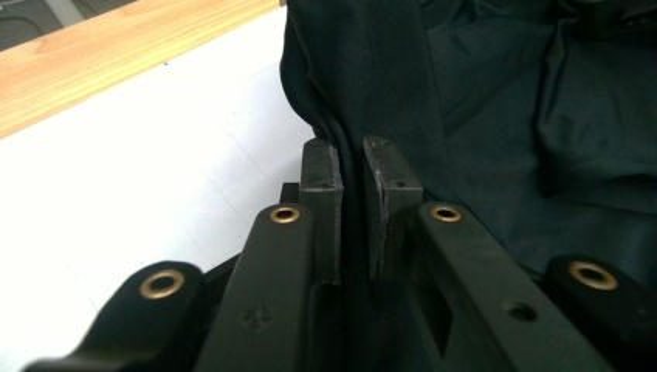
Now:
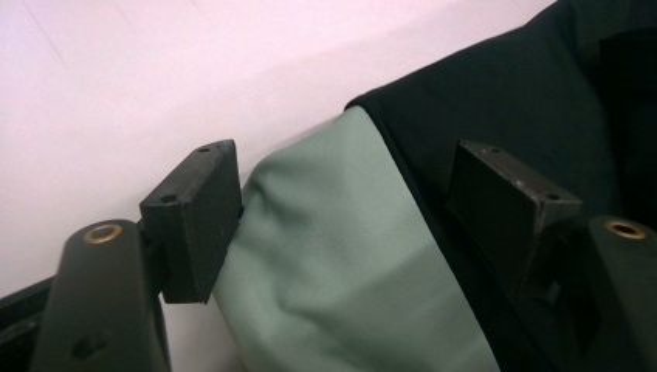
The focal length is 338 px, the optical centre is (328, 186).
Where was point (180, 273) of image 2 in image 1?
on the gripper
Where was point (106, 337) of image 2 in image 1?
on the gripper
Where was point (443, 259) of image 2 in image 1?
out of view
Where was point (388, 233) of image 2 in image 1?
out of view
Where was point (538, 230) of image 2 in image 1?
on the gripper
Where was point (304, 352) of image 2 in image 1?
out of view
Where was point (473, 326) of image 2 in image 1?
out of view
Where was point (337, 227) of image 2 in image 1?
out of view
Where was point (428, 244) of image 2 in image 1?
out of view
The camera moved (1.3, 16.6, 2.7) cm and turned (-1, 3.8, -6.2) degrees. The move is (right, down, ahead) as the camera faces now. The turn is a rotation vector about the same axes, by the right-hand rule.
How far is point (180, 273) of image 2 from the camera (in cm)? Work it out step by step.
Same point in image 1: it moves with the camera, so can't triangulate
Estimated depth ≈ 7.8 cm
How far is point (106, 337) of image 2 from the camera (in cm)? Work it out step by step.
Same point in image 1: it moves with the camera, so can't triangulate
Estimated depth ≈ 5.0 cm
